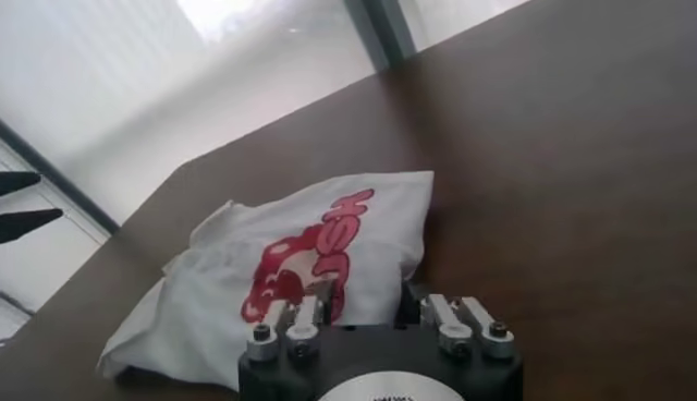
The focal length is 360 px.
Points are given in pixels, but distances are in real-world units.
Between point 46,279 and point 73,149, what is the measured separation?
71.7cm

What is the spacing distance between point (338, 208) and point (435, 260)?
0.088 m

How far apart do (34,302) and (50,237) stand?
481 millimetres

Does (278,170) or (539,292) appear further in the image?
(278,170)

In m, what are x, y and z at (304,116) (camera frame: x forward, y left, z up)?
(0.710, 0.093, 0.180)

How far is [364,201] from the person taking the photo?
11.35 inches

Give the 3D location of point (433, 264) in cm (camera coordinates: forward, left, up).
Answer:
(24.8, -5.7, -3.9)

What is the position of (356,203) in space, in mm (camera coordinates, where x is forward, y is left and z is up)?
(289, -4, 3)

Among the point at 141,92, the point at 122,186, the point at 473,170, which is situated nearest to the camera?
the point at 473,170

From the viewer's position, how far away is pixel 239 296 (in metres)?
0.274

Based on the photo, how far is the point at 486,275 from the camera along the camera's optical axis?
0.717 feet

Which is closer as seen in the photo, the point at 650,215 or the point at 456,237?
the point at 650,215

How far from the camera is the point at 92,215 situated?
1225 millimetres

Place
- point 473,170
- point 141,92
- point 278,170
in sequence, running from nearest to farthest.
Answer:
point 473,170 → point 278,170 → point 141,92

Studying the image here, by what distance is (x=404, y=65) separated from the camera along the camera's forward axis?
635mm

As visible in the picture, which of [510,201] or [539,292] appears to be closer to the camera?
[539,292]

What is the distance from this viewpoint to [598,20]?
1.348 feet

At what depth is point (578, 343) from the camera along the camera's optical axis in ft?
0.539

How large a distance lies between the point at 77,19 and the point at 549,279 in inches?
43.14

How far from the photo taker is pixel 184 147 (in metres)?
1.008

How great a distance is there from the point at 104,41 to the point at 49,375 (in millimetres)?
798

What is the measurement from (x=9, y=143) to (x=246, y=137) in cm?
86.5

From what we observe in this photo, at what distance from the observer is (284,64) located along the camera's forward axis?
846 mm
